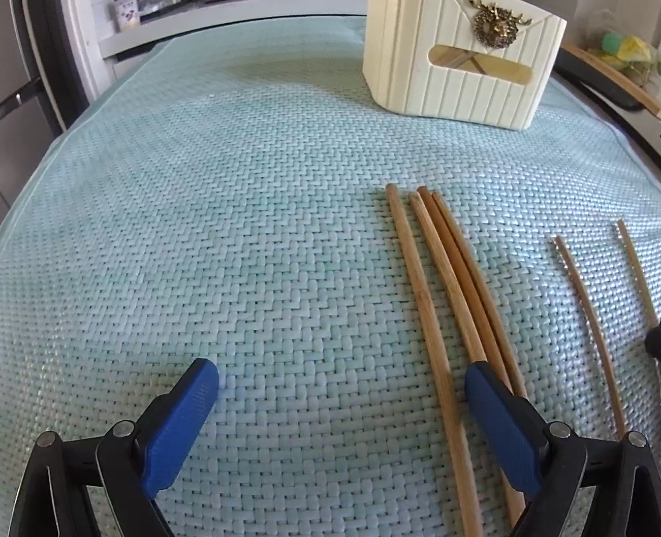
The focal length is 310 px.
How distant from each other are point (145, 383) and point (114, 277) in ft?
0.212

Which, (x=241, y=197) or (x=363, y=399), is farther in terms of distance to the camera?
(x=241, y=197)

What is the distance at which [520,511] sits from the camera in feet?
0.238

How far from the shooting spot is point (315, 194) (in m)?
0.172

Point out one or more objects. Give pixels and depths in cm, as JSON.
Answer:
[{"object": "light blue woven mat", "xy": [240, 223], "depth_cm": 15.9}, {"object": "cream ribbed utensil holder", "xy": [459, 57], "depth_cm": 18.4}]

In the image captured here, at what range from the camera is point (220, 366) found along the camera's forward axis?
0.378ft

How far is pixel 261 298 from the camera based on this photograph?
13.3cm

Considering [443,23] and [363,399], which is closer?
[363,399]

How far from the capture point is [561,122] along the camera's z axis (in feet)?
0.872

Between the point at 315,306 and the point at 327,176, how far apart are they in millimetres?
87

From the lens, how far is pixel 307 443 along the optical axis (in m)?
0.099

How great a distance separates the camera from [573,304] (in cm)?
12.9

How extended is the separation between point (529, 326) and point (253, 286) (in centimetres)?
12.8

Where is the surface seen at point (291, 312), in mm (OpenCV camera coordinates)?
(-16, 18, 130)

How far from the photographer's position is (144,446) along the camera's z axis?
0.199 feet

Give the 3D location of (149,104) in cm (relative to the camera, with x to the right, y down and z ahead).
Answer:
(-19.4, -17.5, 26.0)

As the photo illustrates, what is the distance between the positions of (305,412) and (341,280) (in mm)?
59

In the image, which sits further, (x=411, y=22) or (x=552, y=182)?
(x=552, y=182)
